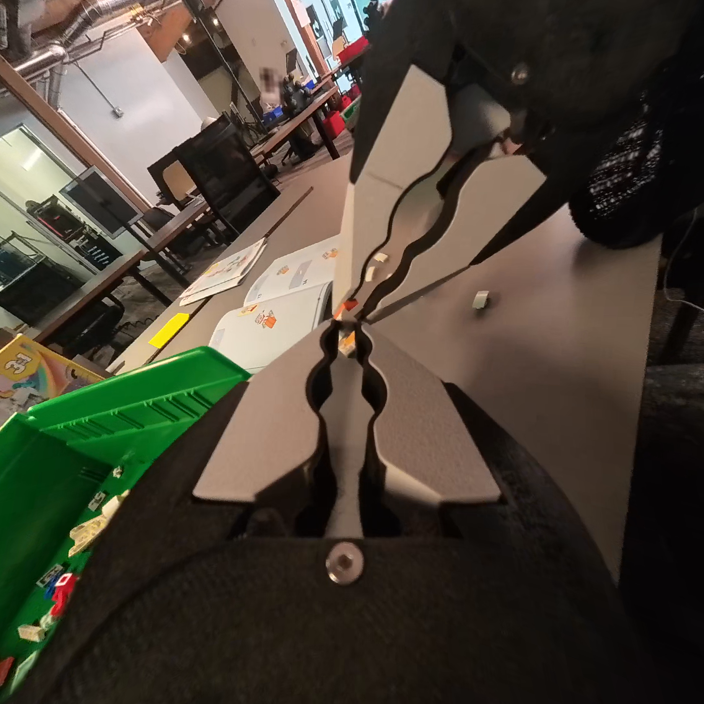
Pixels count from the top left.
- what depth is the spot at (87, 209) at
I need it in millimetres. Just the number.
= 1715
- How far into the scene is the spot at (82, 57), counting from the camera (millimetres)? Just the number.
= 4550
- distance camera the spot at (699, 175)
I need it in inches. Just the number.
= 6.5
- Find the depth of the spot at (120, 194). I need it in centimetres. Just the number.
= 175.0
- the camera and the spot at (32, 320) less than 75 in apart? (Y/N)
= N
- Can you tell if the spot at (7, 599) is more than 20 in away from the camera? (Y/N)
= N
